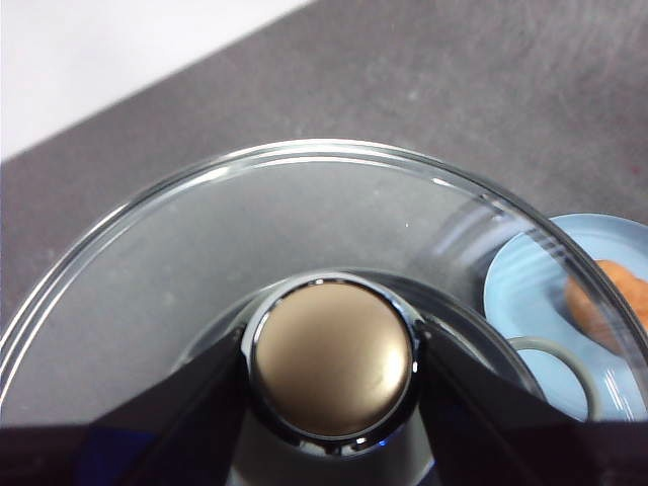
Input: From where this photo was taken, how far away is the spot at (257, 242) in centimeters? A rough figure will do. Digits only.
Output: 48
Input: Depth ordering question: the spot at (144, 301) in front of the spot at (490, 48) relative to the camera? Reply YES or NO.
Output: YES.
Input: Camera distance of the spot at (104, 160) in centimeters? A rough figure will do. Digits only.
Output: 60
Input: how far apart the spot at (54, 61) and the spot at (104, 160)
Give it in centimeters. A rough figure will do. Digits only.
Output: 13
